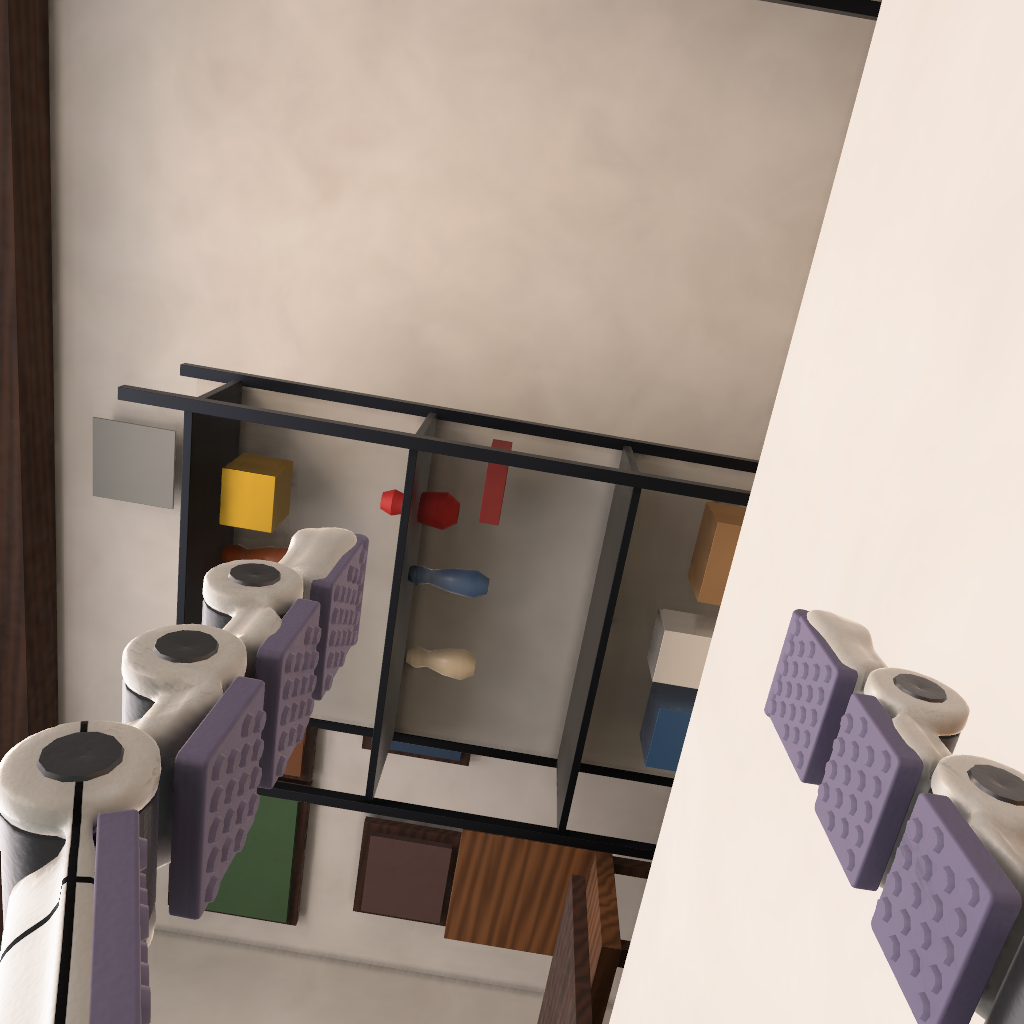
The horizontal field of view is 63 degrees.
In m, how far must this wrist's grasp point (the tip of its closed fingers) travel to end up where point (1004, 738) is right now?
0.39

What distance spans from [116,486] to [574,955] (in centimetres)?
231.8

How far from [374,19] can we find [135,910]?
10.374 ft

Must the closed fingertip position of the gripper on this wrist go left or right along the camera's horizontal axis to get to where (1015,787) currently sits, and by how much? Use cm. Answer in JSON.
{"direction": "right", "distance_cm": 5.4}

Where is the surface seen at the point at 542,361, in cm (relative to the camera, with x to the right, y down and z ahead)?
(11.1, -54.9, 306.8)

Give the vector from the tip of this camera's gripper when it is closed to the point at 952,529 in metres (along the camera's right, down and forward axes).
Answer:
(0.264, -0.015, 0.378)

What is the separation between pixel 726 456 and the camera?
266.1 cm

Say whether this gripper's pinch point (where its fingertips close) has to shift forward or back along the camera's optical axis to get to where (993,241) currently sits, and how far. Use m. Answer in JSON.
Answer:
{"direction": "forward", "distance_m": 0.387}

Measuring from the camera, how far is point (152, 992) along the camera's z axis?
3695 millimetres

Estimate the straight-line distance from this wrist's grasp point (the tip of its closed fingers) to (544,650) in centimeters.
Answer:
279.4

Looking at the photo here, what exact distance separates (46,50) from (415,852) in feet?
10.98

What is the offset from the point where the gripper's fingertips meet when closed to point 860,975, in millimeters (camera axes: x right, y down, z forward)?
(215, 274, 398)

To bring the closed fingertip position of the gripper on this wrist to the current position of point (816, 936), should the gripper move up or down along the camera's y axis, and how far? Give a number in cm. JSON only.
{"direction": "down", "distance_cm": 28.5}

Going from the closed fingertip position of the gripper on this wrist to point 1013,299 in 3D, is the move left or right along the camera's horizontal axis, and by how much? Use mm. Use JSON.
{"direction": "right", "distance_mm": 288}

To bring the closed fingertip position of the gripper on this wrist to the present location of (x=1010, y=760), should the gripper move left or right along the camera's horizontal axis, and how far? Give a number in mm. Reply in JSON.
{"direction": "right", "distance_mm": 245}

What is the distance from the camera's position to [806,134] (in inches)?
109.87

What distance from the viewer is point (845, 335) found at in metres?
0.76

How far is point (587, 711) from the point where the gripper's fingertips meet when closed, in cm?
245.9

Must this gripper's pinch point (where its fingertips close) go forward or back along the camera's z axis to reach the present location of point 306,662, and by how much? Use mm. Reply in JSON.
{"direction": "back", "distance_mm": 24}

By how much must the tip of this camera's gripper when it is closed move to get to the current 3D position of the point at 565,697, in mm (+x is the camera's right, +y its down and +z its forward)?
(178, 626, 2810)
